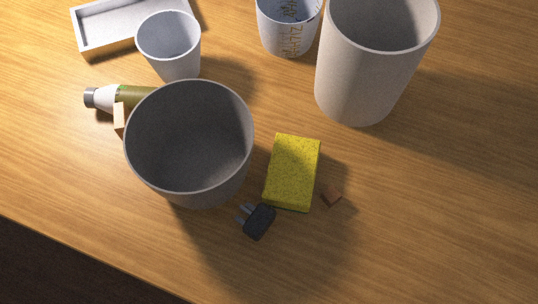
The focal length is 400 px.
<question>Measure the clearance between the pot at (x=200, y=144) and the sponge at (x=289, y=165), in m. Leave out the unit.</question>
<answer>0.024</answer>
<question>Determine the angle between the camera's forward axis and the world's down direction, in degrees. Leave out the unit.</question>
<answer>25</answer>
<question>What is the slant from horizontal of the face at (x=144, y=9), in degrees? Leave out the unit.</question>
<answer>0</answer>
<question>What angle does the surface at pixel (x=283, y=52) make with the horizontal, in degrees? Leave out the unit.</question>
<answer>82</answer>
